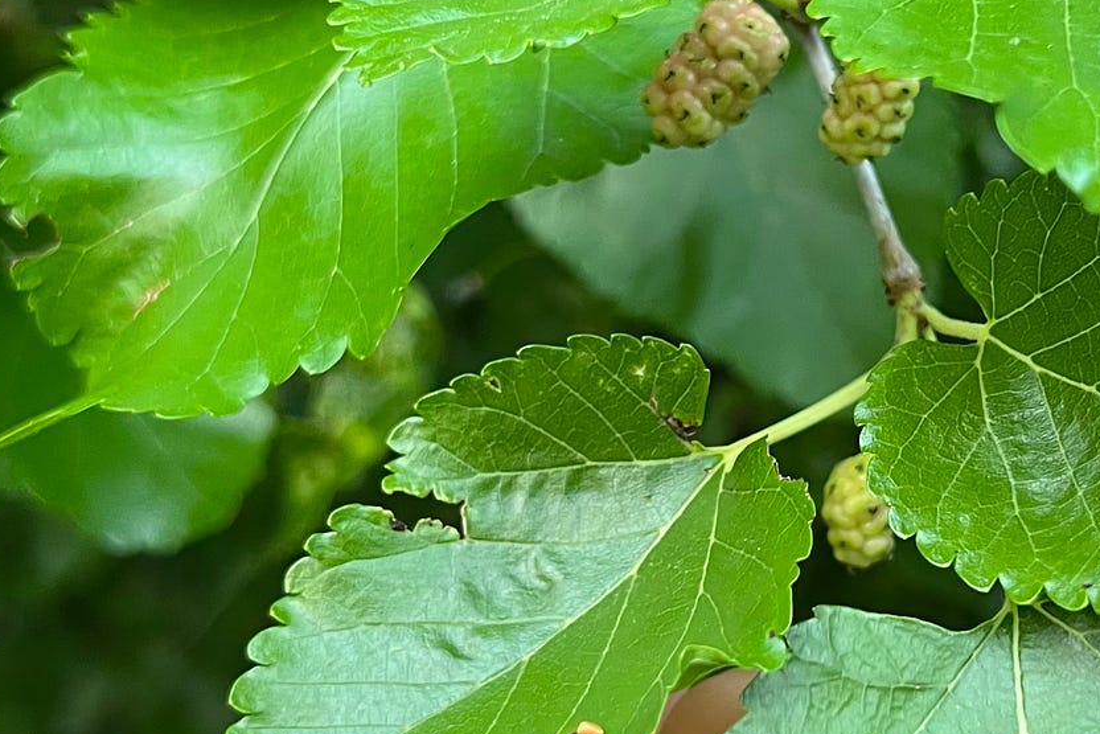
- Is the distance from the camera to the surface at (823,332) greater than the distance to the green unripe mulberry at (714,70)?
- Yep.
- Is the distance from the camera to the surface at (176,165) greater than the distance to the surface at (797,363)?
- Nope.
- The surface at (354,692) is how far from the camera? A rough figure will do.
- Roughly 18 centimetres.
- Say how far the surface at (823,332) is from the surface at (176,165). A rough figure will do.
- Roughly 8 centimetres.
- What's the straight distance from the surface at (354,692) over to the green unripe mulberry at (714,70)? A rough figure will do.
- Roughly 6 centimetres.
